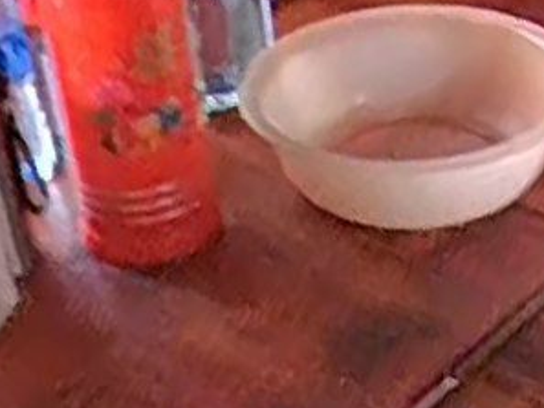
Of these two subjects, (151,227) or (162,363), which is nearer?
(162,363)

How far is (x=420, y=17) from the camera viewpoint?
1.226 m

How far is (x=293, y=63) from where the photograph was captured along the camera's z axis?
1.240 m

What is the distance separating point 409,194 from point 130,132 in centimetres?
25.1

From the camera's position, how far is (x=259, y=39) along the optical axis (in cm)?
134.1

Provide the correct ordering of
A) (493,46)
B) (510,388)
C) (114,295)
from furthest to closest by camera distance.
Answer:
(493,46) → (114,295) → (510,388)

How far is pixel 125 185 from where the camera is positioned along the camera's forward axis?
1.108 meters

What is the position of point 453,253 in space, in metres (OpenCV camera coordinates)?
(0.165, 0.045, 1.120)

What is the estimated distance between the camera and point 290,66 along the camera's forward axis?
1.235 metres

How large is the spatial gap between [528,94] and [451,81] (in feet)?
0.301

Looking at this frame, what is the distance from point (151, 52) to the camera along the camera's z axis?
104.8 centimetres

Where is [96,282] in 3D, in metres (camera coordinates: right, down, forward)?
(-0.155, 0.069, 1.106)

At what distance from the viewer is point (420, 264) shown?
3.744 ft

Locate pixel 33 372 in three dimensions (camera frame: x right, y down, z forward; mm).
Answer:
(-194, 138, 1033)

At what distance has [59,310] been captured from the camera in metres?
1.088

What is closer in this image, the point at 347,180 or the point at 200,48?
the point at 347,180

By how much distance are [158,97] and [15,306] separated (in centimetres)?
22.5

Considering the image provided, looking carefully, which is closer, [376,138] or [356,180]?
[356,180]

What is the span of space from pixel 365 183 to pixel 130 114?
21.5 cm

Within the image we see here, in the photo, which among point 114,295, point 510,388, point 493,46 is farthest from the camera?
point 493,46

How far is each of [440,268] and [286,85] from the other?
0.246m

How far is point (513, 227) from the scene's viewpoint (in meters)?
1.123

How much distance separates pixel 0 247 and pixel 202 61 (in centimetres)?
34.4
